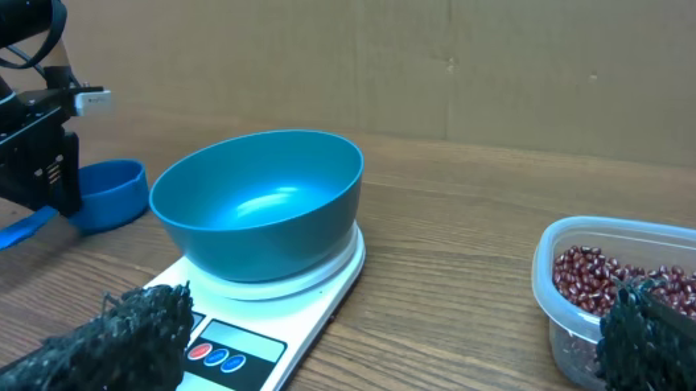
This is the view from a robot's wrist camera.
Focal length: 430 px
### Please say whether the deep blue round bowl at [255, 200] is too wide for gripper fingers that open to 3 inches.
yes

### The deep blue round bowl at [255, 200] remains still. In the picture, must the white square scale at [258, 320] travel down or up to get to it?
up

